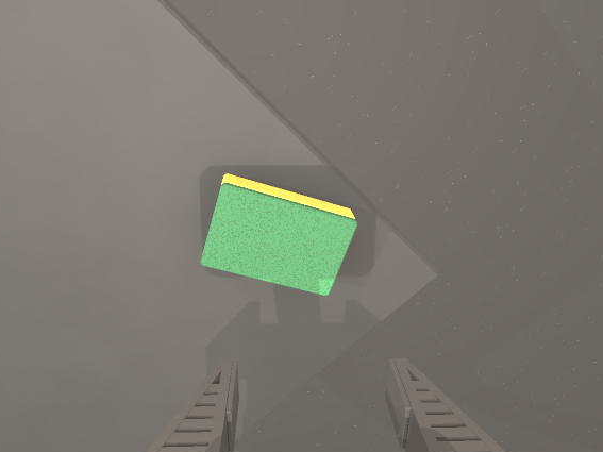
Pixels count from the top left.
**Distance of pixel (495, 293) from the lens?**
About 116.9 cm.

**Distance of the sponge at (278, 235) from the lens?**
About 28.5 cm.

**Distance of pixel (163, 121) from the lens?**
About 27.4 cm.

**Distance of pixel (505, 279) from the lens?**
About 115.3 cm.

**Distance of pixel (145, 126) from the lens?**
About 27.4 cm.

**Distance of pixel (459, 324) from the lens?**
About 120.3 cm.

